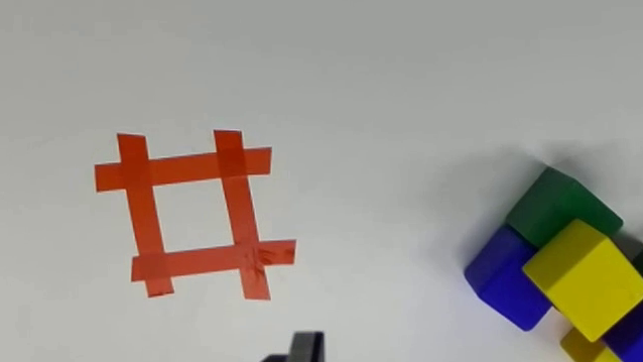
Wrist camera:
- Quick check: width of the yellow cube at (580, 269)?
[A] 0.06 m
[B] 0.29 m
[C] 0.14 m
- [A] 0.06 m
